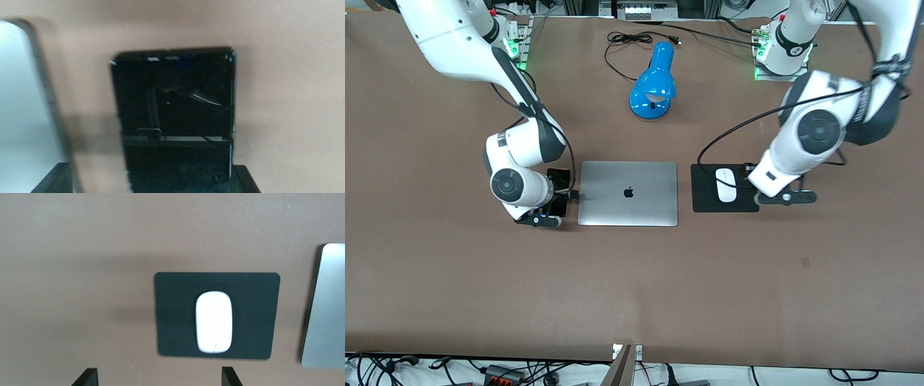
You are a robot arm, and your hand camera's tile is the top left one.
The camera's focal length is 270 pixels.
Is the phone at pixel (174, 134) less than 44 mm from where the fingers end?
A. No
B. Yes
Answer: B. Yes
